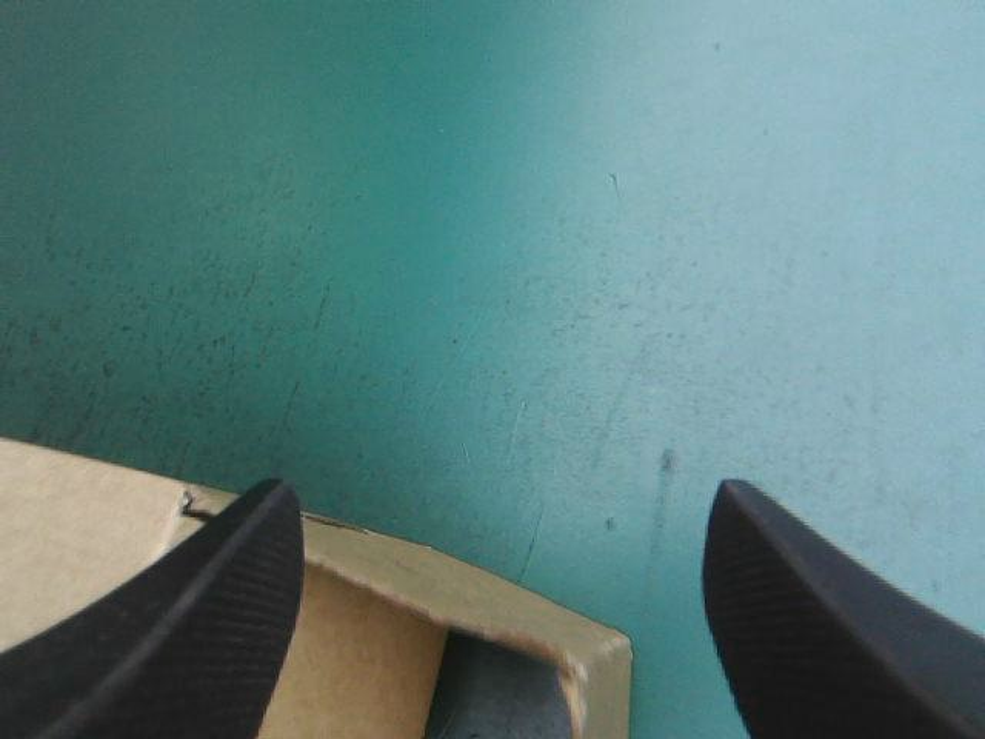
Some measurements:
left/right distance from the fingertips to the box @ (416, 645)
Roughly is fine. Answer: left: 3 cm
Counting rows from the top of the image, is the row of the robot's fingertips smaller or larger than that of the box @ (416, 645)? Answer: smaller
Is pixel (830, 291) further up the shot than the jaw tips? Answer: yes
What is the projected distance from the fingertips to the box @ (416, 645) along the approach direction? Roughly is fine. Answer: 16 cm
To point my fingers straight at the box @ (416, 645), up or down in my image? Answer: down
